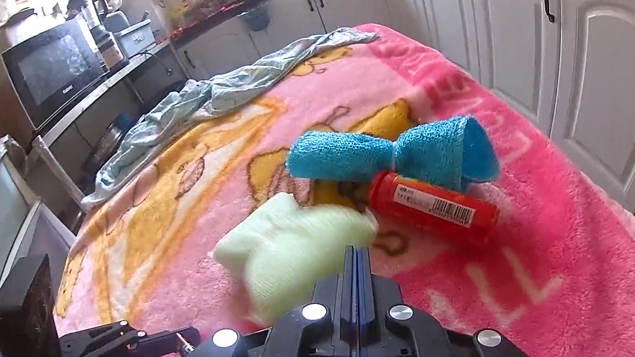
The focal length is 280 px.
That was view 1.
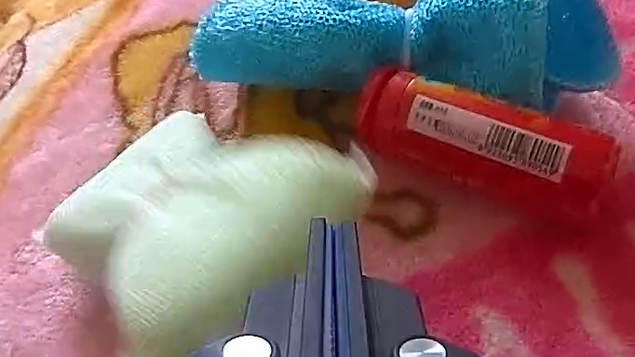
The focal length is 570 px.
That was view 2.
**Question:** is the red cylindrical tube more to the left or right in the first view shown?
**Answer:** right

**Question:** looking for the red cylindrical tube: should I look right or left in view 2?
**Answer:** right

